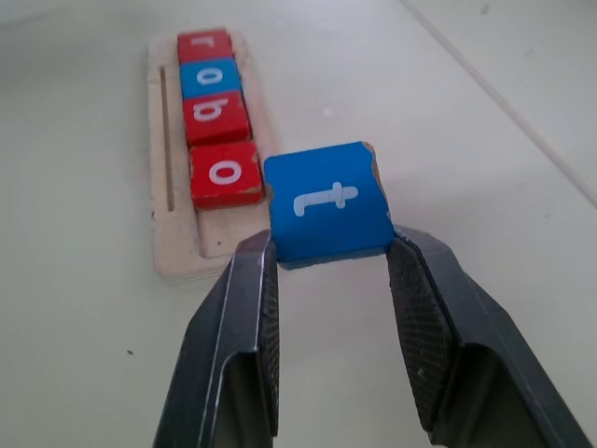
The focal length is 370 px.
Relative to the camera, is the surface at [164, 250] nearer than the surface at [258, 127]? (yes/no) yes
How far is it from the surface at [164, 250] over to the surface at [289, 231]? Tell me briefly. Around 7.4 cm, point to point.
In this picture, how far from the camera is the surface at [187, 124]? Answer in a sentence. Its depth is about 18.5 cm.
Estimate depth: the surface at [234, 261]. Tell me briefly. About 7.8 cm from the camera.
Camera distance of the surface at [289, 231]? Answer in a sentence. It's roughly 9.9 cm from the lens.
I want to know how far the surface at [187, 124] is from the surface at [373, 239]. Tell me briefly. roughly 12.8 cm
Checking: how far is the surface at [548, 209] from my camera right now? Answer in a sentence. The surface at [548, 209] sits about 16.2 cm away.
